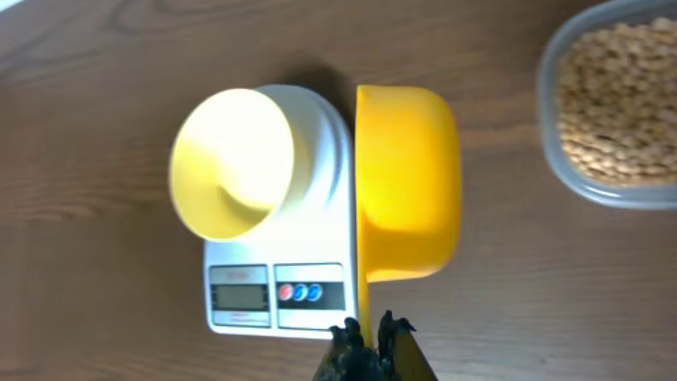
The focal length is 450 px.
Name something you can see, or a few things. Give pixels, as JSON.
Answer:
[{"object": "scoop", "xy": [403, 184]}]

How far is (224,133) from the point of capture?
0.386 meters

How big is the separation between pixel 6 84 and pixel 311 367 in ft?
2.119

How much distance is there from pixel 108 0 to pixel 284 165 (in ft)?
1.338

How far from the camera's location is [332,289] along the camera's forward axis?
1.176 feet

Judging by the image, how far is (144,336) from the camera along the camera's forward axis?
47.3 cm

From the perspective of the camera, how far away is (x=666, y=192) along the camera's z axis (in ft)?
0.729

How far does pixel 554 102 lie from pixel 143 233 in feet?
1.415

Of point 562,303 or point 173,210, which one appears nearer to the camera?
point 562,303

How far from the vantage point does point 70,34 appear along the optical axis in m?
0.628

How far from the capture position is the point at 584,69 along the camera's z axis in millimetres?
252

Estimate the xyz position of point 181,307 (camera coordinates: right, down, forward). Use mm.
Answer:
(-159, 119, 455)

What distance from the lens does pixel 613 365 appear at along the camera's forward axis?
0.276 m

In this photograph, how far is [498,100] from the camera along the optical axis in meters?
0.340

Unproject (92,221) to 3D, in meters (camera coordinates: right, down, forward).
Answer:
(-0.294, 0.037, 0.542)

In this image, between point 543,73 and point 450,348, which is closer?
point 543,73

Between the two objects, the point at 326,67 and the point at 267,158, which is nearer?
the point at 267,158

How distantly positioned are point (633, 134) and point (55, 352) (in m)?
0.625
